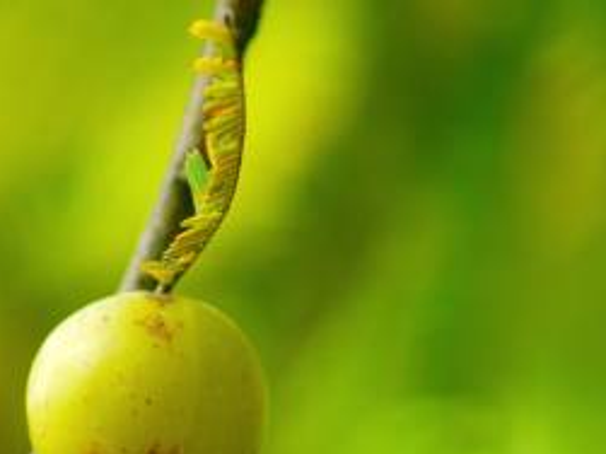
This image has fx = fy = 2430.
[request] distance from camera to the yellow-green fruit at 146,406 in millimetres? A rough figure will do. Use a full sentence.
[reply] The depth of the yellow-green fruit at 146,406 is 259 mm.
